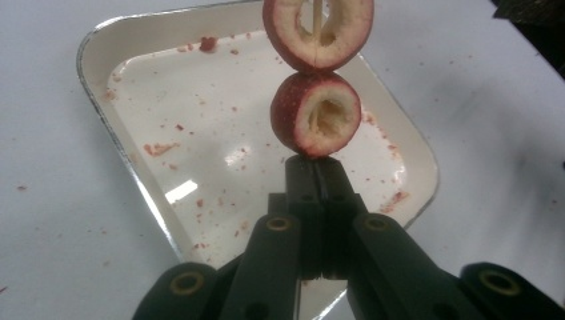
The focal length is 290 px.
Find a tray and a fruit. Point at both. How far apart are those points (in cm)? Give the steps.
Tray: at (181, 98), depth ≈ 14.0 cm
Fruit: at (319, 88), depth ≈ 7.7 cm
Gap in the image plane ≈ 5.9 cm
Depth gap = 14.0 - 7.7 = 6.3 cm
Straight-line distance = √(gap in the image plane² + depth gap²) = √(5.9² + 6.3²) = 8.6 cm
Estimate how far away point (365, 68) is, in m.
0.183
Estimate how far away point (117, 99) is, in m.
0.127
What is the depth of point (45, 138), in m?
0.112
